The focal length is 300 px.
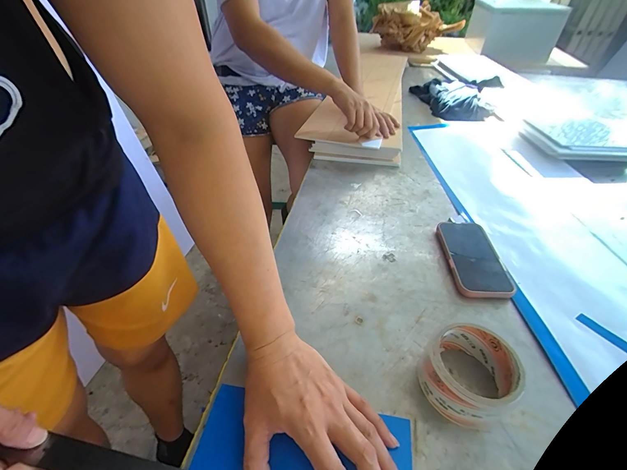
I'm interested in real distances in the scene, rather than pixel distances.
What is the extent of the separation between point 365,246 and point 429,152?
0.40 meters

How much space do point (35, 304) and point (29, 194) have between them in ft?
0.48

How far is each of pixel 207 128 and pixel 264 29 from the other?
0.54 m

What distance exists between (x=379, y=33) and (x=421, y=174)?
119.0cm

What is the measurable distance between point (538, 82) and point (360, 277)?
1.43 metres

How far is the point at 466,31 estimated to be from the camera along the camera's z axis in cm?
166.6

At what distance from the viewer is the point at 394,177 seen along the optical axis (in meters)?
0.67

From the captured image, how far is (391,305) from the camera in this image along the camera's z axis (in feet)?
1.35

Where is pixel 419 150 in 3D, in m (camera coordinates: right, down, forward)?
(0.268, -0.215, 0.768)

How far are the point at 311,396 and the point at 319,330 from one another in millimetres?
107

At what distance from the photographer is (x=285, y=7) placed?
80.3cm

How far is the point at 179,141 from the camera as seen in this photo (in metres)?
0.28

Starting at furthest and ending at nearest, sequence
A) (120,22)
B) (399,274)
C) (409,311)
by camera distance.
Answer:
1. (399,274)
2. (409,311)
3. (120,22)

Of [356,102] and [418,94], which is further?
[418,94]

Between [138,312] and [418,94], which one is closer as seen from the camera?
[138,312]

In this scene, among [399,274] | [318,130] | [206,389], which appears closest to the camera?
[399,274]

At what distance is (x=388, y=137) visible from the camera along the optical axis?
0.72m

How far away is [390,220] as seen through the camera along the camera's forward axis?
547 mm

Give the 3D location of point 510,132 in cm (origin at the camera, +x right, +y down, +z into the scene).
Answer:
(52.4, -27.3, 80.8)

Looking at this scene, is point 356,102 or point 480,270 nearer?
point 480,270

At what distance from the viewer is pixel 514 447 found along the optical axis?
0.958 ft

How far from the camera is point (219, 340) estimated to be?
3.820 ft

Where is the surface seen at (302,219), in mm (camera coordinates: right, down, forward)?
(-20, -28, 551)
